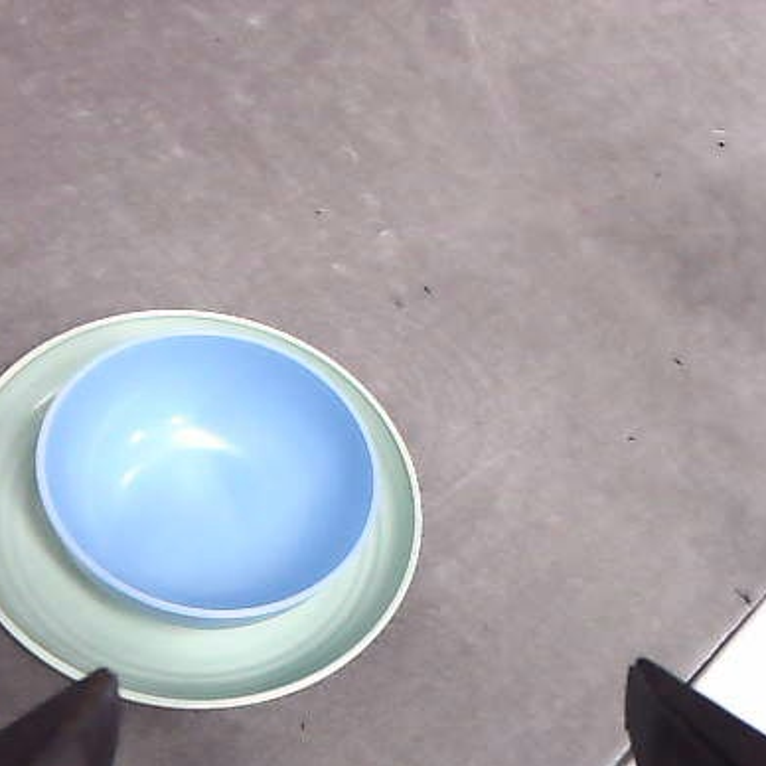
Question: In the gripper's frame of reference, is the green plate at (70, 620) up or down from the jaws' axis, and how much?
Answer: Down: 10.8 centimetres

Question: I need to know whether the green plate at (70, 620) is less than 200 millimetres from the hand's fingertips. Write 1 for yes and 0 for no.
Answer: 0

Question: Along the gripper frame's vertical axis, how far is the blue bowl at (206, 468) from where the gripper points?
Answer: Down: 7.3 centimetres

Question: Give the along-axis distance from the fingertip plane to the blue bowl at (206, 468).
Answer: Approximately 28.8 centimetres

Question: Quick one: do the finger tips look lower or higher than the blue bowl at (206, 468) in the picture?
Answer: Lower

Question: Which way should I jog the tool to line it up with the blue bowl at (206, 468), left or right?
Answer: Left

